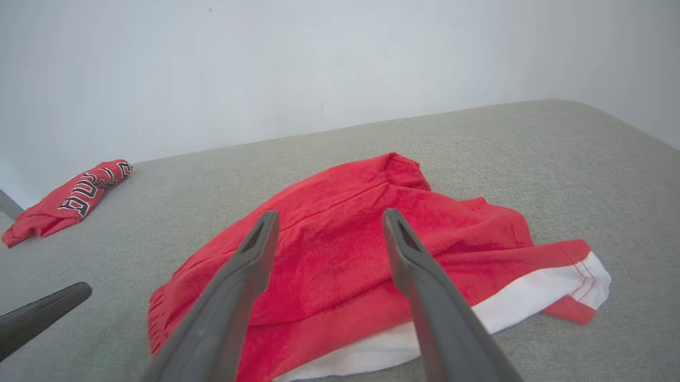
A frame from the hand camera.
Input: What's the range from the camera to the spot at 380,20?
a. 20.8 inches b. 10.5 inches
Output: a
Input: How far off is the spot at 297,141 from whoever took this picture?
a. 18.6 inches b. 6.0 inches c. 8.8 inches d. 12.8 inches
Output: a
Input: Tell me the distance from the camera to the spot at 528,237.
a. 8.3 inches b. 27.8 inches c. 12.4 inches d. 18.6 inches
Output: a
